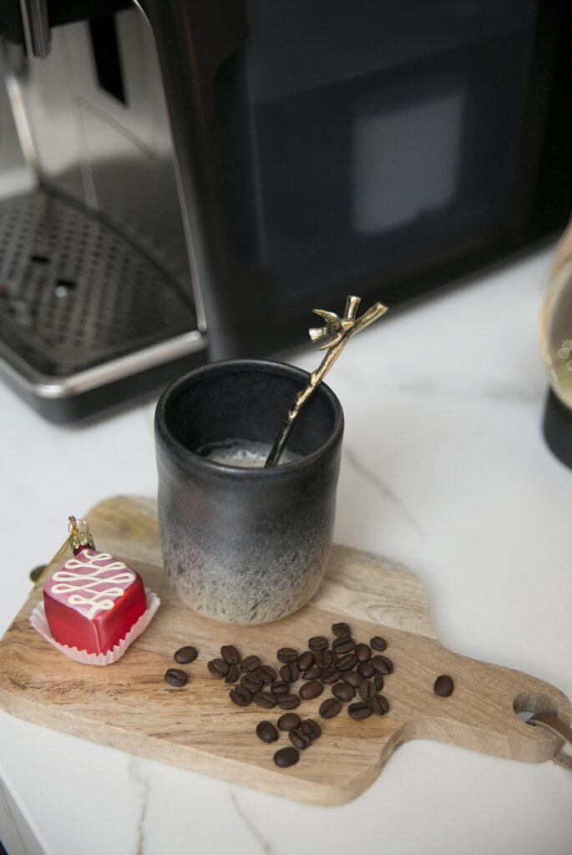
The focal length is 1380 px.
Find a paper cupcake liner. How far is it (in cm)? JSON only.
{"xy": [97, 656], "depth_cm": 57.9}
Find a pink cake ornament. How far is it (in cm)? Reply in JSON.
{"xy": [93, 604], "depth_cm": 56.7}
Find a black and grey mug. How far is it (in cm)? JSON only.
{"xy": [242, 505], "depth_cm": 55.0}
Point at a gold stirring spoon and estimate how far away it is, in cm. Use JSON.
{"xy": [334, 347], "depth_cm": 58.4}
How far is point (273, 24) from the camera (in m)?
0.65
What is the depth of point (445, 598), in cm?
64.4
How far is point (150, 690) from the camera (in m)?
0.58
